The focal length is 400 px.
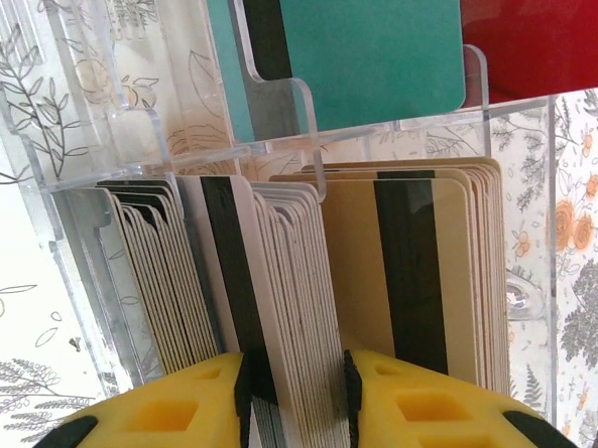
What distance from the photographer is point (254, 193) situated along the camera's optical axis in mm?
72

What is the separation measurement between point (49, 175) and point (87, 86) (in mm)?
30

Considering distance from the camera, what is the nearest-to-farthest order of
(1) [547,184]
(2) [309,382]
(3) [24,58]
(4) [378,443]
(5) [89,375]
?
(4) [378,443] < (2) [309,382] < (3) [24,58] < (5) [89,375] < (1) [547,184]

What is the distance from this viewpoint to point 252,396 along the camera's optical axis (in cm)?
8.9

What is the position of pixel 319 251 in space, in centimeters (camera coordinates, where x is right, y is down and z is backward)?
(0.4, 0.6, -8.0)

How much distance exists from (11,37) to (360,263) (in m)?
0.116

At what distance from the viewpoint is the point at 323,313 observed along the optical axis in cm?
8.3

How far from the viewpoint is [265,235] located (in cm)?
7.2

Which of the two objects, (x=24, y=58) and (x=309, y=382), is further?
(x=24, y=58)

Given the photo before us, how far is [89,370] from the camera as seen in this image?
0.433 ft

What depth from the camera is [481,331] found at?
0.262ft

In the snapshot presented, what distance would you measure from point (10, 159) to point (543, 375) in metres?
0.378

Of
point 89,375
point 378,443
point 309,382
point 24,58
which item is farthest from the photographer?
point 89,375

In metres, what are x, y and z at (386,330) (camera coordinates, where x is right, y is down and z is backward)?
(0.020, 0.025, -0.091)

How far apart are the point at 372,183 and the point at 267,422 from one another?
0.059m

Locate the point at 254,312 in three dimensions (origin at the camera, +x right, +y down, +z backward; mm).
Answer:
(-9, 18, -80)

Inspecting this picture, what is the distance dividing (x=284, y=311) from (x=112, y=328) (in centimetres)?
8.7

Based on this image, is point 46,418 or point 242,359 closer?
point 242,359

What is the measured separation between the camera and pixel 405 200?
0.079 m

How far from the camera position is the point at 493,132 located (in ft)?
0.789

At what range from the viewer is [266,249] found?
0.072m

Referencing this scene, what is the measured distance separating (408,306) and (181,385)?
49 mm

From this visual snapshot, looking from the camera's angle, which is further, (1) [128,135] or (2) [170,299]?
(1) [128,135]
